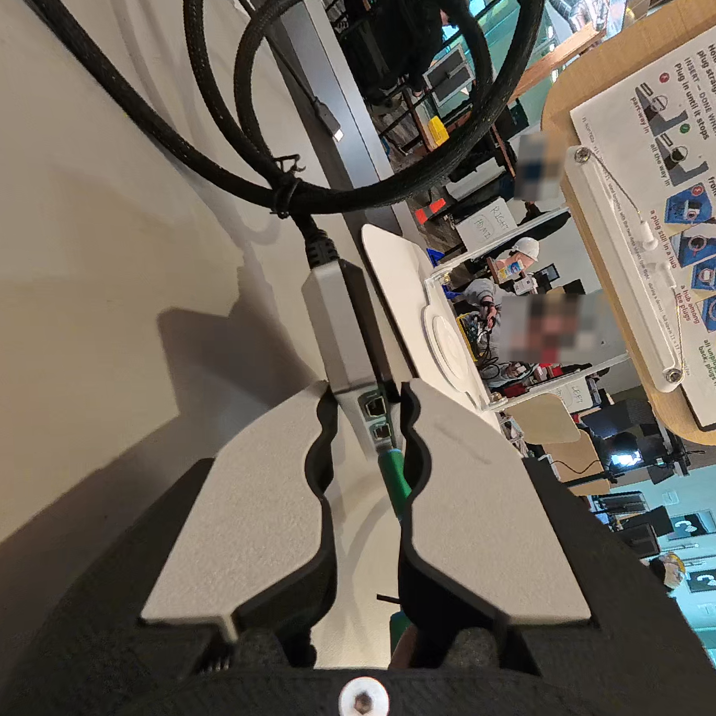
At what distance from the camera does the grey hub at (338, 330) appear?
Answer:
12 cm
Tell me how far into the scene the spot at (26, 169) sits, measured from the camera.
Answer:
14 cm
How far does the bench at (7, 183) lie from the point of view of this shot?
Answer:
13 cm
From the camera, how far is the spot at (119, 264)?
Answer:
15 cm
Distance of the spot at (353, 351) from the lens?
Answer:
11 cm
